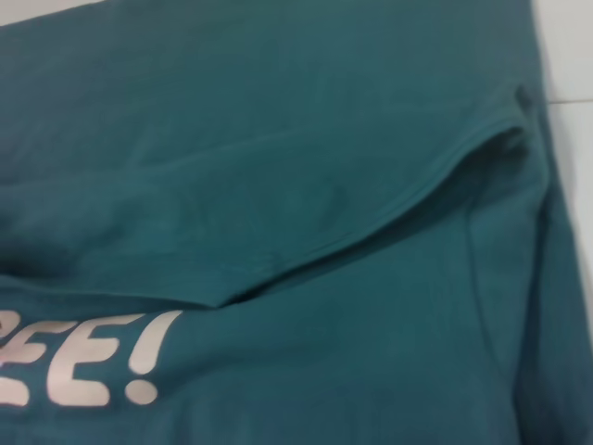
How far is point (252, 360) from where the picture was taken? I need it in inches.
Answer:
Roughly 10in.
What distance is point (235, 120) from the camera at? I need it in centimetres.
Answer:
Roughly 35cm.
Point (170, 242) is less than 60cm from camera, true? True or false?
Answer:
True.
